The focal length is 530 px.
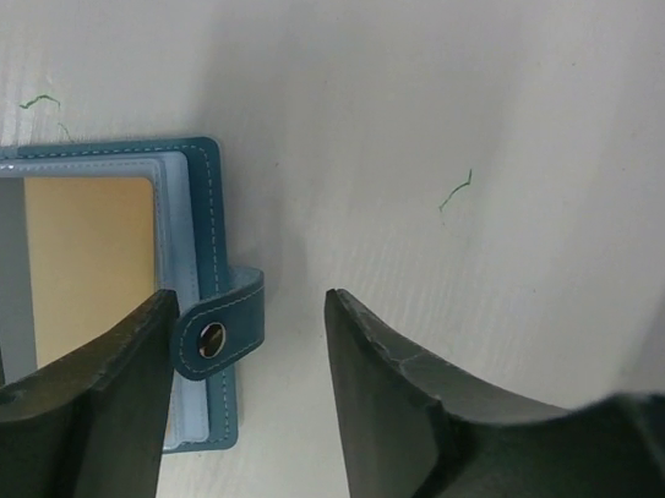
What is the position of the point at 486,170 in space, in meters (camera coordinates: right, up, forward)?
(0.052, 0.027, 0.189)

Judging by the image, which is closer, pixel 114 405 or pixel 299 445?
pixel 114 405

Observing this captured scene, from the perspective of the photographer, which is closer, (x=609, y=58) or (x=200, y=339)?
(x=200, y=339)

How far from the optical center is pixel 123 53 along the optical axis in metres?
0.146

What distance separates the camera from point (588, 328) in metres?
0.217

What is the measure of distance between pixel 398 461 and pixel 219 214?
0.342ft

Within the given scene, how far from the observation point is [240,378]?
0.180 meters

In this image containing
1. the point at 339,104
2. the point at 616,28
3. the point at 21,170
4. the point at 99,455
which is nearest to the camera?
the point at 99,455

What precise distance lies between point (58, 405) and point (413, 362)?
0.057 m

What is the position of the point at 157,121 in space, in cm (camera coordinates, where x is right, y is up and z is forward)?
(-5.3, 3.8, 15.3)

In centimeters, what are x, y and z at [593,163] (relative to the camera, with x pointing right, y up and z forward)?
(9.1, 3.0, 20.0)

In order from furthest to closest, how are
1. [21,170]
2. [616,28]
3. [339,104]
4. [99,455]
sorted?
[616,28]
[339,104]
[21,170]
[99,455]

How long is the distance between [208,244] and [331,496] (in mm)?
110

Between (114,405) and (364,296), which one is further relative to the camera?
(364,296)

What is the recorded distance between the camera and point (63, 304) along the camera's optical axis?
0.145m

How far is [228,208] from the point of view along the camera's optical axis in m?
0.165

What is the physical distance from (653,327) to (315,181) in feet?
0.490

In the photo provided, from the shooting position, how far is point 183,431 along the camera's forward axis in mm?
169

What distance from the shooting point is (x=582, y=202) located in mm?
203

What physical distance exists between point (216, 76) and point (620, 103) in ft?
0.460

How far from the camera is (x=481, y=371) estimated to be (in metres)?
0.208

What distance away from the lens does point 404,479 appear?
2.94 inches

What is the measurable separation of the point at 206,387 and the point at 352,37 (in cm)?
12.1
